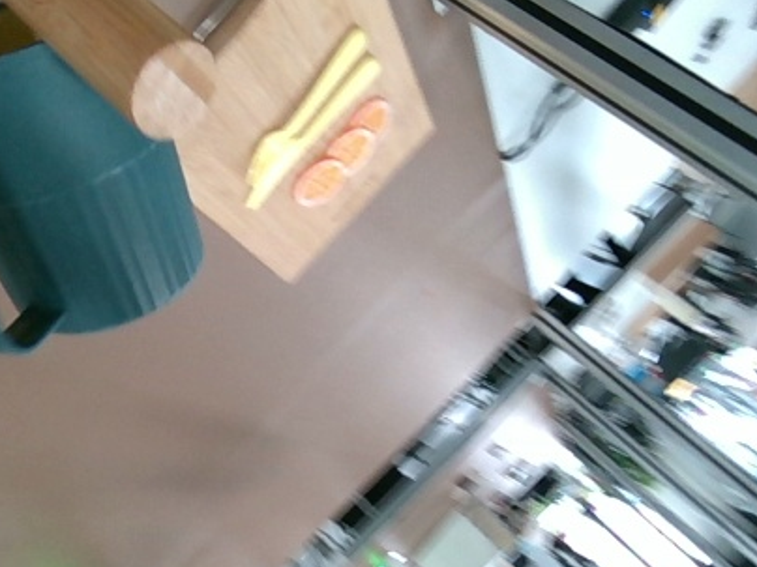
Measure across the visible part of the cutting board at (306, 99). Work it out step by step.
Physical size ≈ 23.6 cm
Edges: (209, 214), (387, 5)
Size in the image = √((387 − 209)² + (214 − 5)²) = 275 px
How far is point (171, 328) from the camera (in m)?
0.772
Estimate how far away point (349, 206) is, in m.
0.814
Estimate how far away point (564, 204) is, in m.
1.373
